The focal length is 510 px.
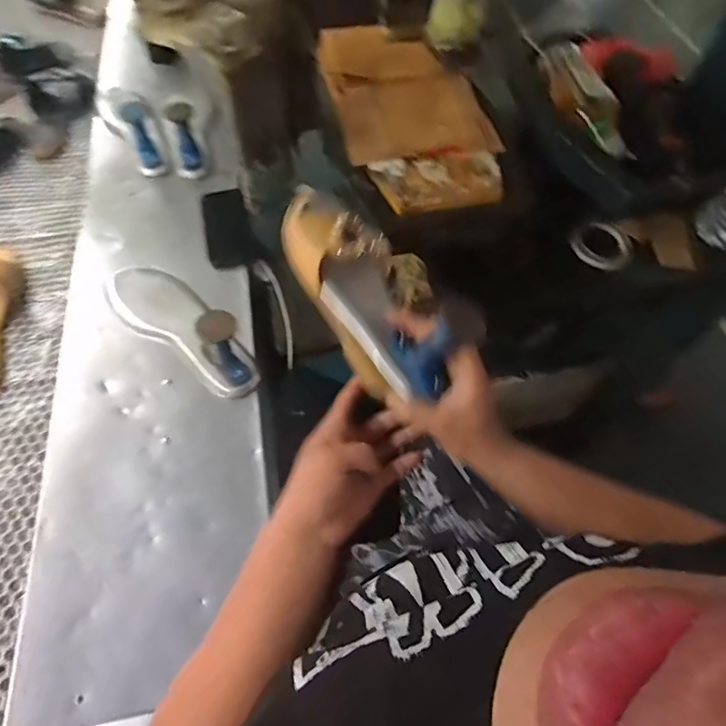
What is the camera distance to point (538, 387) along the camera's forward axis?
1.304 metres

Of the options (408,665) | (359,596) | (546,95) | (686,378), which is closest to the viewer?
(408,665)

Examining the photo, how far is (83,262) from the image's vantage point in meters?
0.738

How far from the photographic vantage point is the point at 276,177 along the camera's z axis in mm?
669

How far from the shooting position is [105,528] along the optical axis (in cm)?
53.6

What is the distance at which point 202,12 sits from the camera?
0.493 meters

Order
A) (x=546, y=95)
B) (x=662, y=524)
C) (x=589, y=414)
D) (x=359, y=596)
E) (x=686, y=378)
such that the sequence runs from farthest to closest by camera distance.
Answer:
1. (x=589, y=414)
2. (x=686, y=378)
3. (x=546, y=95)
4. (x=662, y=524)
5. (x=359, y=596)

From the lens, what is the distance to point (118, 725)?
0.455 m

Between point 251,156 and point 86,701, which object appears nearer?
point 86,701

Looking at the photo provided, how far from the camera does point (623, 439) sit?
1269 mm

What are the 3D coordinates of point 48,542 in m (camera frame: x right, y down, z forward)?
(-0.324, 0.185, 0.522)

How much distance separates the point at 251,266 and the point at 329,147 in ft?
0.678

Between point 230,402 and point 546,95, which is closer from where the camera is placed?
point 230,402

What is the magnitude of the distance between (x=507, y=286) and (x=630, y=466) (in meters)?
0.753

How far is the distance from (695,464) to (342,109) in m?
1.135

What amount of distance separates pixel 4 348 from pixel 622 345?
1172mm

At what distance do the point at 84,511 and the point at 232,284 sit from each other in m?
0.344

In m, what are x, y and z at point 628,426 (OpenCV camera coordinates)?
(0.657, 0.158, 1.254)

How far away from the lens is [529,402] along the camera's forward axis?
1.321 m

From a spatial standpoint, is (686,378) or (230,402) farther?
(686,378)

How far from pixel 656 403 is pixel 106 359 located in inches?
45.70

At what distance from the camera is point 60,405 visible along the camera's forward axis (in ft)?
2.020

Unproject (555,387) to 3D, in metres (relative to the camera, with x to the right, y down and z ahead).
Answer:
(0.490, 0.063, 1.287)
